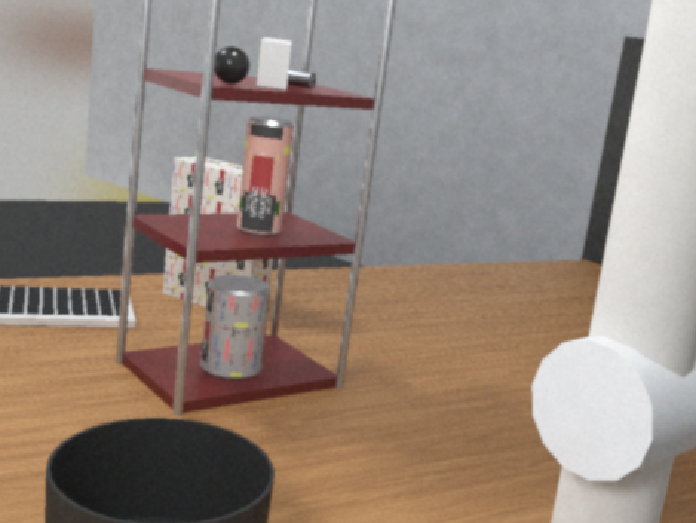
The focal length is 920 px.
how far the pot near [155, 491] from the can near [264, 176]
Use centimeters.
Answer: 39.3 centimeters.
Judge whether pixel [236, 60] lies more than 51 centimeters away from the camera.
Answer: Yes.
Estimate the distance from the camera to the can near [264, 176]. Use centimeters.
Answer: 104.7 centimeters.
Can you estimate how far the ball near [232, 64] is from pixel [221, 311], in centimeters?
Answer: 28.5 centimeters.
